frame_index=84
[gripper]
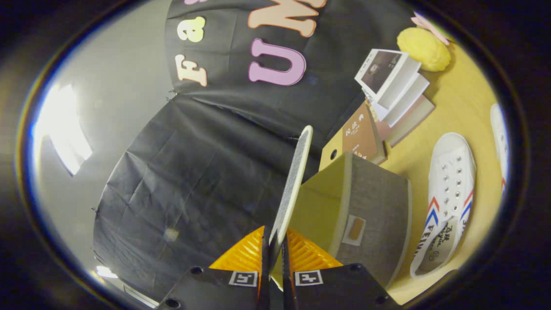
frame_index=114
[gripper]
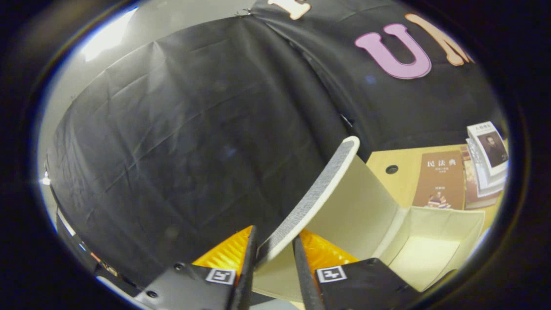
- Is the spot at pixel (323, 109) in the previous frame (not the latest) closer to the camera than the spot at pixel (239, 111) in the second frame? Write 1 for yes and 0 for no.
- 0
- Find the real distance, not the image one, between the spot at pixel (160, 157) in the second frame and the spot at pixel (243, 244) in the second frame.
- 0.608 meters.
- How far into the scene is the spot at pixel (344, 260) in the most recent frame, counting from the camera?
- 0.073 meters.
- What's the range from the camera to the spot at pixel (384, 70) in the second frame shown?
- 0.557 meters.
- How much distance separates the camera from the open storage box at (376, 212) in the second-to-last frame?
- 0.167 meters.
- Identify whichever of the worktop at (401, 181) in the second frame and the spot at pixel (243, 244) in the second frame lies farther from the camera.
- The worktop at (401, 181) in the second frame.
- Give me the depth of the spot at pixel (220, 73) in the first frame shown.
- 0.957 meters.
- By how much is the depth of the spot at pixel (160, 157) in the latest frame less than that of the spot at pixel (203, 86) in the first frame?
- 0.613 meters.
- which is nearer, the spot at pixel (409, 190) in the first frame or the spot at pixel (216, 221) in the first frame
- The spot at pixel (409, 190) in the first frame.
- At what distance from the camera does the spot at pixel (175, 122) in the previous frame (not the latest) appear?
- 1.145 meters.
